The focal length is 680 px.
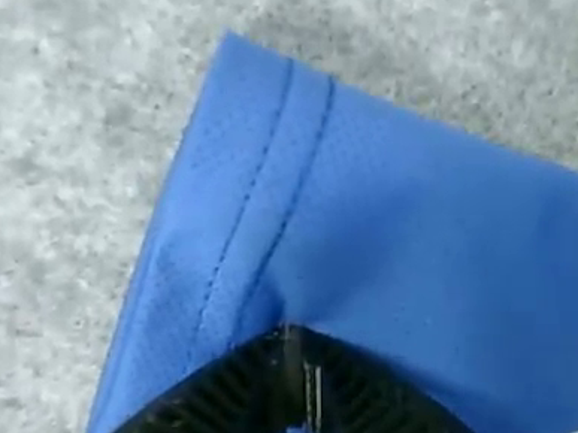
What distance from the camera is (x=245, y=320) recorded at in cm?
12.5

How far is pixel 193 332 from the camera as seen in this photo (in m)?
0.12

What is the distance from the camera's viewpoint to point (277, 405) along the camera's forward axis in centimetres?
11.7

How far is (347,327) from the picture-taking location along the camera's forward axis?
12.9 cm

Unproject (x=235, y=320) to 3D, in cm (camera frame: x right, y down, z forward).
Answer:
(-1.0, 1.9, 12.4)

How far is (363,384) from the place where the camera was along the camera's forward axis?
11.0 centimetres

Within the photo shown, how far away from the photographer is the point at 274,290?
0.12 meters

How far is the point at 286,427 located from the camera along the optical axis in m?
0.12

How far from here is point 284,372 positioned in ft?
0.39

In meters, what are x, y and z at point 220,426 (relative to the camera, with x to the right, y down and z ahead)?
(-0.010, 0.030, 0.100)

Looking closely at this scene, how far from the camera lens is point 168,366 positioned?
0.408 feet
